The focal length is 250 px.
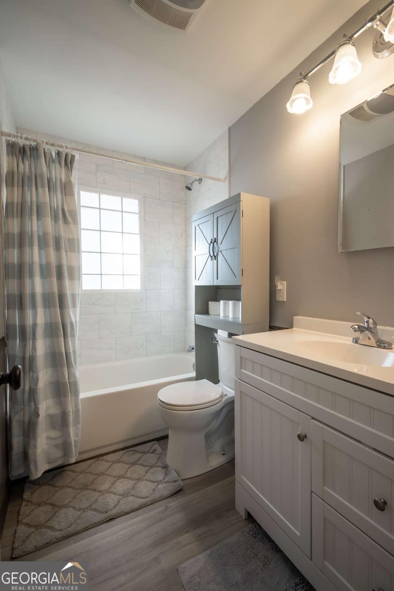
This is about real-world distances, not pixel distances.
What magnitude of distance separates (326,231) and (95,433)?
1.97 meters

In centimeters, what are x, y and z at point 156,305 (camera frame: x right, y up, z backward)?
(-47, -11, -289)

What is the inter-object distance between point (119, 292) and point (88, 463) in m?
1.52

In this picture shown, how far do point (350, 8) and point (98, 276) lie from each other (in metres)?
2.55

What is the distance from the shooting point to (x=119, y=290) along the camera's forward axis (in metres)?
2.69

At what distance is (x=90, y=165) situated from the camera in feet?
8.23

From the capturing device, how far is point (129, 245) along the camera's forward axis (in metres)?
2.79

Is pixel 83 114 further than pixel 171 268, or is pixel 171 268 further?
pixel 171 268

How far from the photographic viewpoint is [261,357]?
1127 mm

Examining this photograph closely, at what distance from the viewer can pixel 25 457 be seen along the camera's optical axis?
5.05 ft

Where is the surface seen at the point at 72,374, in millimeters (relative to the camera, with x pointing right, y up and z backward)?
(-786, -501, -1610)

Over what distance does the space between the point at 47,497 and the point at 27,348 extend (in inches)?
33.3

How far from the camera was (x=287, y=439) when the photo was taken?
1003mm

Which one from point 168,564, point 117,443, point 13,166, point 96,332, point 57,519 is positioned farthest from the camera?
point 96,332

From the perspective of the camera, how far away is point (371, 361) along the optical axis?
1087mm

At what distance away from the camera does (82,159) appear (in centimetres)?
247

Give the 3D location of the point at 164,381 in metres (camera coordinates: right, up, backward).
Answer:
(-0.25, -0.68, -2.00)

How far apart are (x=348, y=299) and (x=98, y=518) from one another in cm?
171

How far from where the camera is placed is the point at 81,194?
8.35 feet

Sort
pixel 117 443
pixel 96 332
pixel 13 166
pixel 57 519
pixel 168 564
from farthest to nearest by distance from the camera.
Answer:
pixel 96 332 > pixel 117 443 > pixel 13 166 > pixel 57 519 > pixel 168 564

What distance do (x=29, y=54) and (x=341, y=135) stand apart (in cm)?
184

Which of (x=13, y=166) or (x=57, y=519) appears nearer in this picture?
(x=57, y=519)

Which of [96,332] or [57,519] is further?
[96,332]
